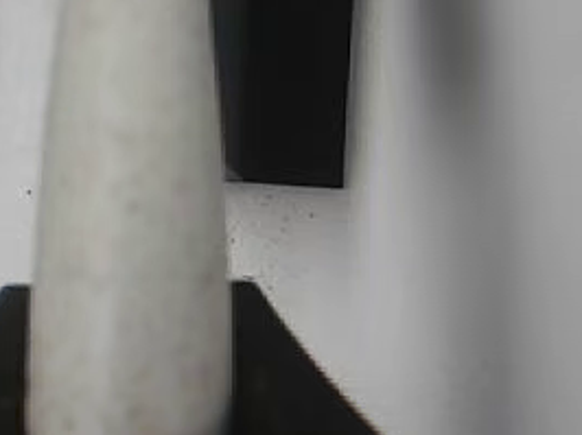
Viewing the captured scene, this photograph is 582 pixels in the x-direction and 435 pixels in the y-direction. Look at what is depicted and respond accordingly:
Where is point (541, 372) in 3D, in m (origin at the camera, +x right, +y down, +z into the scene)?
(0.071, 0.044, 0.328)

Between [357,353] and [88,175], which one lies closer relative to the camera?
[88,175]

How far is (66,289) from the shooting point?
9.3 centimetres

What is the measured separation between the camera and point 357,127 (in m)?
0.332

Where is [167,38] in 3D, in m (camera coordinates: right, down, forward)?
(-0.012, -0.018, 0.105)

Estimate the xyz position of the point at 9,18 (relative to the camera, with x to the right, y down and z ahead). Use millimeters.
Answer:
(-90, -64, 336)

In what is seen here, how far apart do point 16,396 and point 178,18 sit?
0.134 ft

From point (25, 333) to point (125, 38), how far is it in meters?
0.030

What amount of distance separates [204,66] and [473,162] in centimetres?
23.0

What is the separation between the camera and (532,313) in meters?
0.329

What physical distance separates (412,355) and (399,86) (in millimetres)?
80

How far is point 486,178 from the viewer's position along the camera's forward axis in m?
0.330

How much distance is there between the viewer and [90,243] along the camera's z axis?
9.4 centimetres

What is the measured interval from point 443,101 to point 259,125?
55 mm

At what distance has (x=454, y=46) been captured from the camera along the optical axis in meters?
0.331

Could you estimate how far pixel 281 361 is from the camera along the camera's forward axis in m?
0.099

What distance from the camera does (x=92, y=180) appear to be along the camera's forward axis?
0.097 m

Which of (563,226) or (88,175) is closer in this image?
(88,175)

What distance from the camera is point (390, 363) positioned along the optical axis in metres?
0.330

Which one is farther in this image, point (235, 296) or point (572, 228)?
point (572, 228)

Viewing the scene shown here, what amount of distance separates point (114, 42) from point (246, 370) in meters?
0.034
